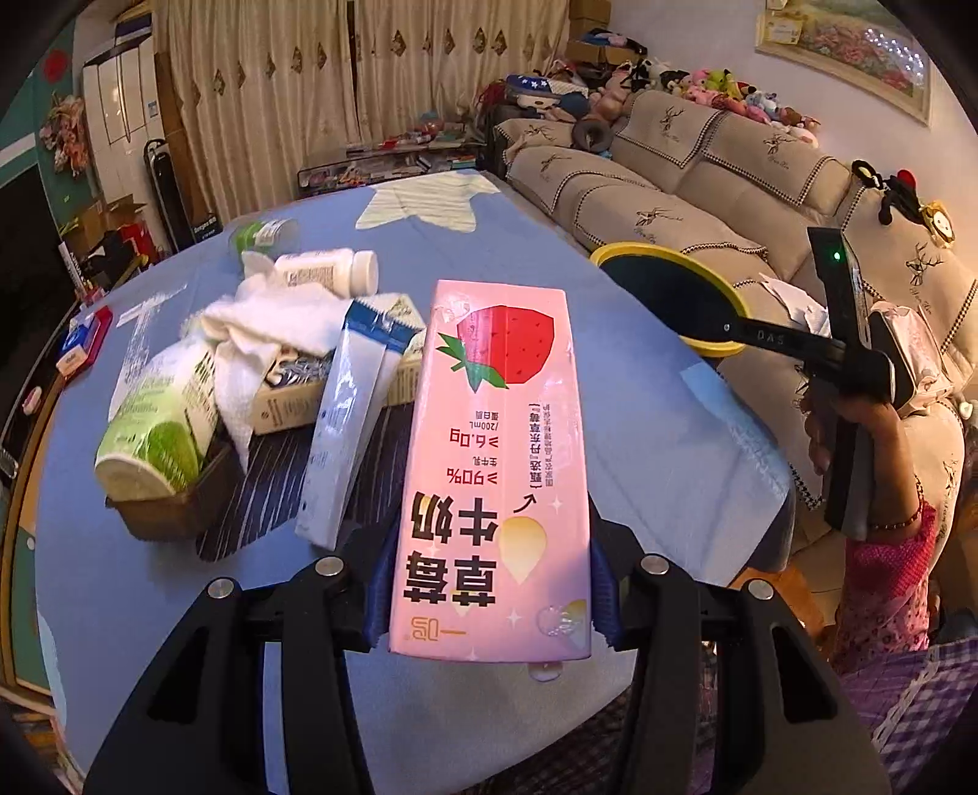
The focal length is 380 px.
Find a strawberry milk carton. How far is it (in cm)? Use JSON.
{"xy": [494, 572], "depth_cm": 8.4}
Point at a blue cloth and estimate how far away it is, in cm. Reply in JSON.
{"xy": [680, 465], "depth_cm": 20.6}
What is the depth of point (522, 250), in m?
0.36
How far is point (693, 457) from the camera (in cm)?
20.9
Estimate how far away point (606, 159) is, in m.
1.64
